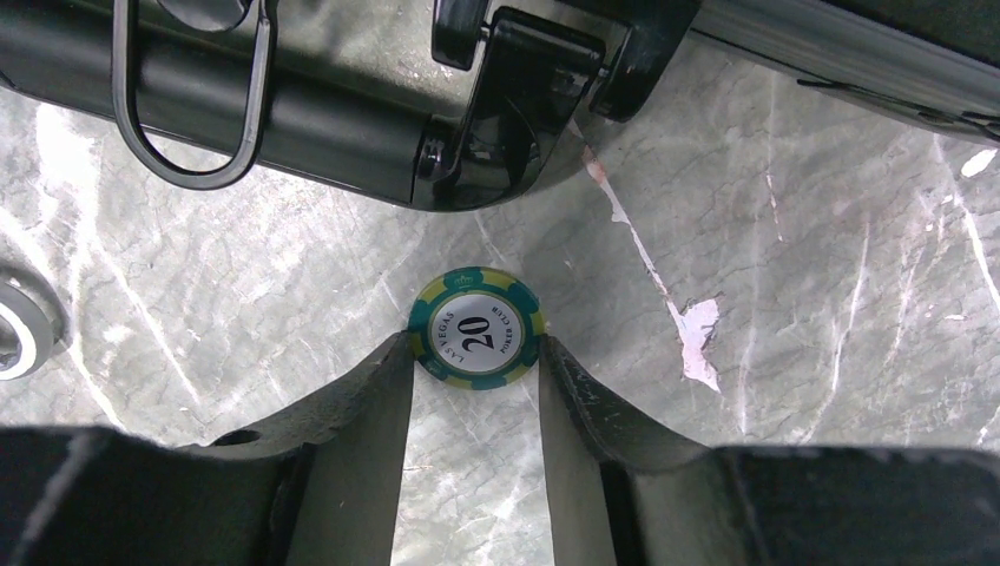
the green chip distance (gripper tips): 8 millimeters.
